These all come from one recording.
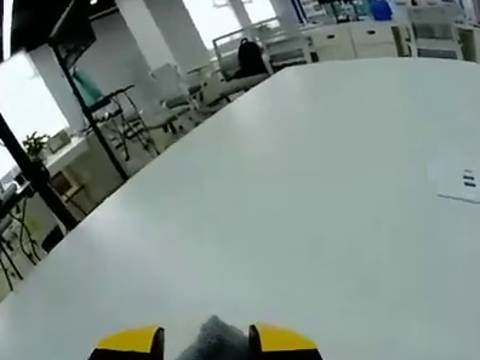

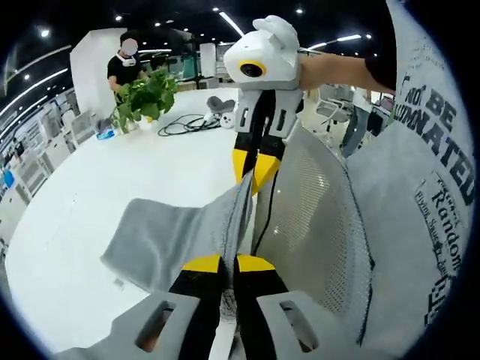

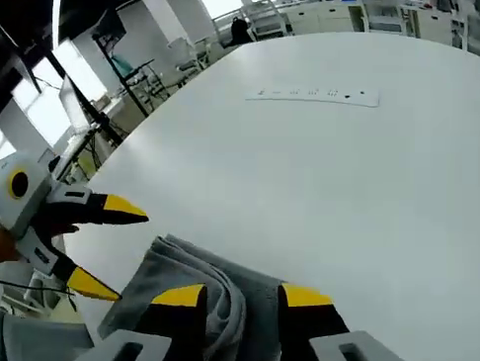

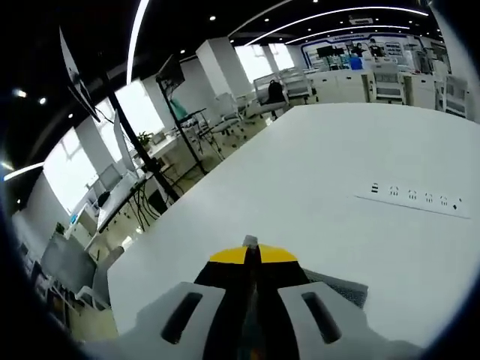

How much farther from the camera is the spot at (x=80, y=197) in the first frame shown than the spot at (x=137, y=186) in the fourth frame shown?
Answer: 228.8 centimetres
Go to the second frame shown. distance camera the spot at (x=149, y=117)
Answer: 63.0 centimetres
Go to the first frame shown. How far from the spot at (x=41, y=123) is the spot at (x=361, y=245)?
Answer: 465.8 centimetres
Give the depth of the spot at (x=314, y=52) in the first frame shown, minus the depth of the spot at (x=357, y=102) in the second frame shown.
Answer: 87.1 centimetres
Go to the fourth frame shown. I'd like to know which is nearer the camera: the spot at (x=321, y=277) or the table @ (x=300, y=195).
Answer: the spot at (x=321, y=277)
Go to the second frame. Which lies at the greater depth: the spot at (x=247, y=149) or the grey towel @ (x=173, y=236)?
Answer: the grey towel @ (x=173, y=236)
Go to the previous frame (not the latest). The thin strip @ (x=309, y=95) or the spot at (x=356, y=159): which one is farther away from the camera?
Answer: the thin strip @ (x=309, y=95)
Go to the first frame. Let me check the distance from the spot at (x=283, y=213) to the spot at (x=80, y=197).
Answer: 317.8 centimetres
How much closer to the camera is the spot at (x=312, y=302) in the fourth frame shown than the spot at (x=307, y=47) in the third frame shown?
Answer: 55.6 centimetres
